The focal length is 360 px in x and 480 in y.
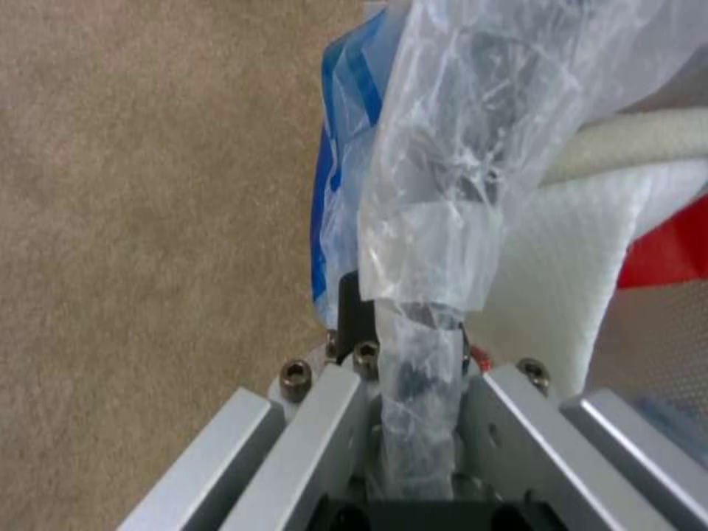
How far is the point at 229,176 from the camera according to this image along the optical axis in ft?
1.310

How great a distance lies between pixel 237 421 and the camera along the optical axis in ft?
0.253

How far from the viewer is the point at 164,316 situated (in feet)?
1.138

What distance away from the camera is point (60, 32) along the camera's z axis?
1.267 ft

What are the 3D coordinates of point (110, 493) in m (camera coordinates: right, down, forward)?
(-0.205, 0.144, 0.302)

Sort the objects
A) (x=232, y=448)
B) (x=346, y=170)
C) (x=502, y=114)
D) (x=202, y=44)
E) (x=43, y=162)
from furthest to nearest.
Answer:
(x=202, y=44)
(x=43, y=162)
(x=346, y=170)
(x=502, y=114)
(x=232, y=448)

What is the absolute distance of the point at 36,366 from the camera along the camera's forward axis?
310 mm

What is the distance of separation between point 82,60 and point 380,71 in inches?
16.01

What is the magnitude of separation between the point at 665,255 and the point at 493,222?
0.524 feet

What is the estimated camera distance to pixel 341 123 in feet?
0.484

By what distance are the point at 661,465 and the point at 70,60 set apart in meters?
0.516

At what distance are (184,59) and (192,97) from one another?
0.134 ft

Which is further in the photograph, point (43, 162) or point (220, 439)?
point (43, 162)

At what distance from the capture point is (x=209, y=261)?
0.371 metres

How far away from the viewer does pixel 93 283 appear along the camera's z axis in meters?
0.337

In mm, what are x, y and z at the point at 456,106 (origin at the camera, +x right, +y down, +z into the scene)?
(27, -32, 94)

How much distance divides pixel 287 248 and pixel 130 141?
185mm

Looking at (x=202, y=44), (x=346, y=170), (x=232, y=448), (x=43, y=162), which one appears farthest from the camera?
(x=202, y=44)

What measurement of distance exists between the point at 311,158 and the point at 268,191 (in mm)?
61

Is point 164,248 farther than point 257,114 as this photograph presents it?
No

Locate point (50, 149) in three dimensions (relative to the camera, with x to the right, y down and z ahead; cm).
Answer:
(-30.1, -8.9, 35.5)

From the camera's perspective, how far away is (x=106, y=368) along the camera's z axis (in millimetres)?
324
